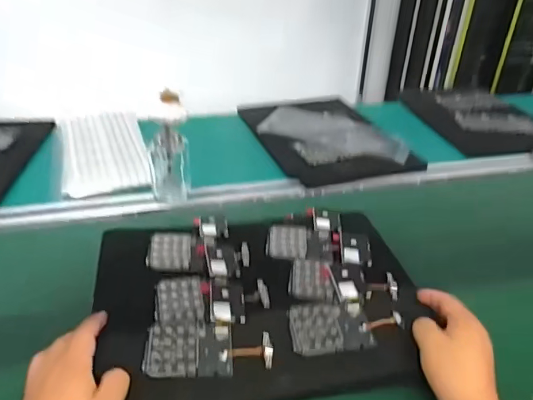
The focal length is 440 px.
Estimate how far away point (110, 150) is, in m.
0.761
